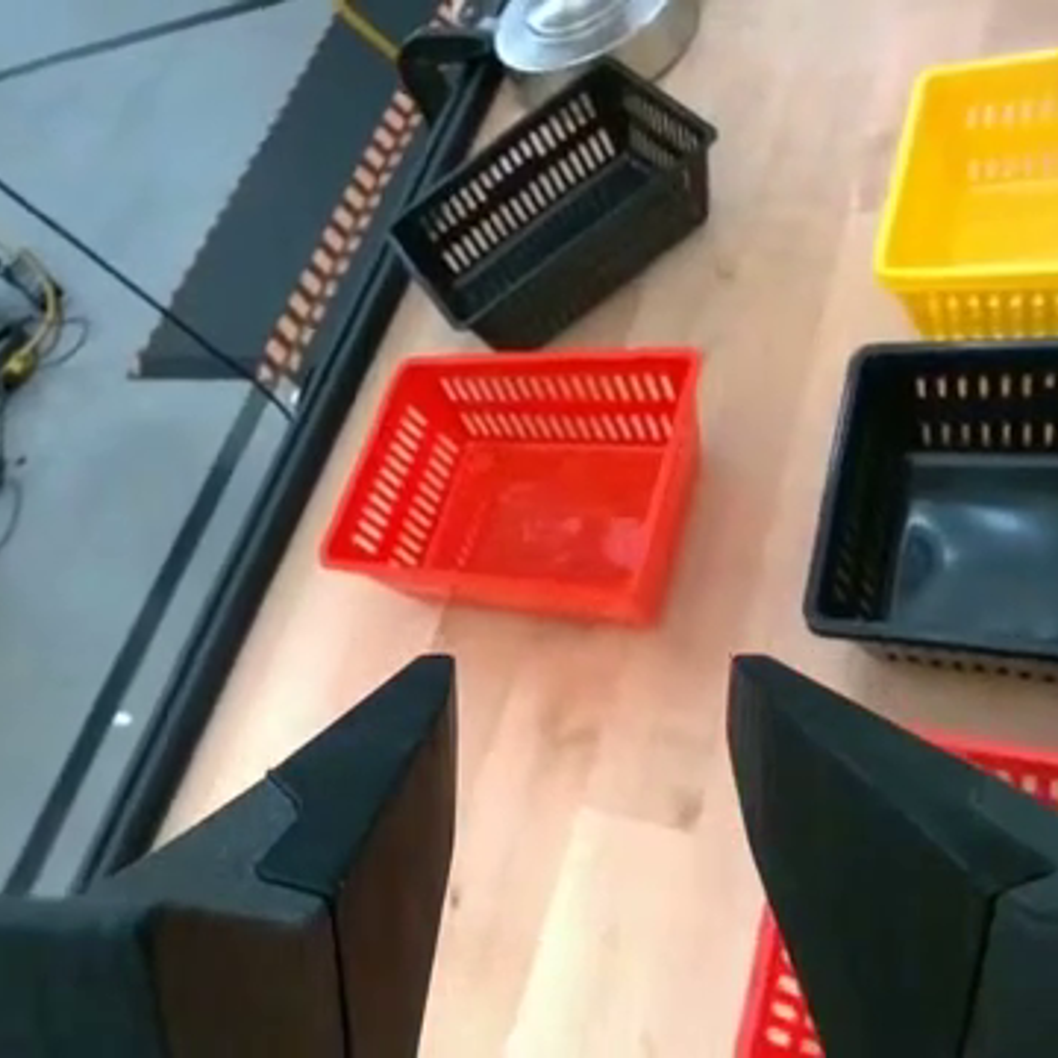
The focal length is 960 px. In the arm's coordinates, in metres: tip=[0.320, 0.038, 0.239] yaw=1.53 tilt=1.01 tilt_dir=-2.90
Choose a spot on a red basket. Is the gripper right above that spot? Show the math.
Red basket: pixel (518, 486)
Spot straight below the gripper: (856, 1007)
Error right in the picture ≈ -0.111 m
Error up in the picture ≈ 0.235 m
Picture right, in the arm's axes = (cos(yaw), sin(yaw)) = (cos(1.53), sin(1.53)) = (0.041, 0.999)
Picture up, in the arm's axes = (-sin(yaw), cos(yaw)) = (-0.999, 0.041)
Move = error right × picture right + error up × picture up = -0.111 × (0.041, 0.999) + 0.235 × (-0.999, 0.041) = (-0.239, -0.101) m
Target = tip + move = (0.320, 0.038) + (-0.239, -0.101) = (0.081, -0.063) m
Distance to move = √((-0.239)² + (-0.101)²) = 0.259 m
Lined up (within 0.02 m)? 0.259 ≥ 0.02, so no
